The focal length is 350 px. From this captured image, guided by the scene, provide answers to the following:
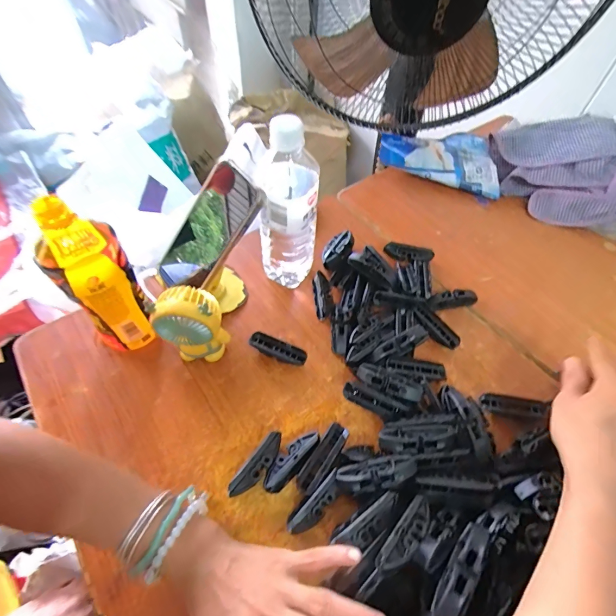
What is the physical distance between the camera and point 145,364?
0.412m

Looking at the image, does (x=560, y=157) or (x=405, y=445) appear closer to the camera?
(x=405, y=445)

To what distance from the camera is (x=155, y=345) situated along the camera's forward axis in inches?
16.65

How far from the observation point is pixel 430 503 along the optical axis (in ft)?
0.996

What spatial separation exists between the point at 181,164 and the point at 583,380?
3.221 feet

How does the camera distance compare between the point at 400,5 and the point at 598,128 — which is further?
the point at 598,128

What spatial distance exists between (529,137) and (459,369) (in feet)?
1.550

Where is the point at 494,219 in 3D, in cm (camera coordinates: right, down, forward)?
(31.2, -14.9, 58.0)

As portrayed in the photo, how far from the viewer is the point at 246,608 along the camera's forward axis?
9.75 inches

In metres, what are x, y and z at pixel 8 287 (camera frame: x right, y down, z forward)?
(-0.601, -0.041, 0.694)

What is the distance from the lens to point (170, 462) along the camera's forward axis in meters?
0.356

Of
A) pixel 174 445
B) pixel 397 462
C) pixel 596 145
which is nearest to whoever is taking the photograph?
pixel 397 462

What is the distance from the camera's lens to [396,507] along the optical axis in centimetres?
30.1

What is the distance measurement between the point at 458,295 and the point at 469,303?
0.020 meters

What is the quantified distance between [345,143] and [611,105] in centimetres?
67.5

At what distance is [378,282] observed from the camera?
0.459 m

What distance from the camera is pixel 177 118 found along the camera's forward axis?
1.012 metres

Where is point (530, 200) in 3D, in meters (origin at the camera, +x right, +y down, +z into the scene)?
(0.378, -0.183, 0.586)

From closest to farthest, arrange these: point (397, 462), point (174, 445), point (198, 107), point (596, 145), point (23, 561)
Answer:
1. point (397, 462)
2. point (174, 445)
3. point (23, 561)
4. point (596, 145)
5. point (198, 107)

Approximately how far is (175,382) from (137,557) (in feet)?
0.562

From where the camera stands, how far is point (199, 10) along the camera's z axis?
4.141ft

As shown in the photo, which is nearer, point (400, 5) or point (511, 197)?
point (400, 5)

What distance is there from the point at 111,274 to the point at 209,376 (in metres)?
0.155
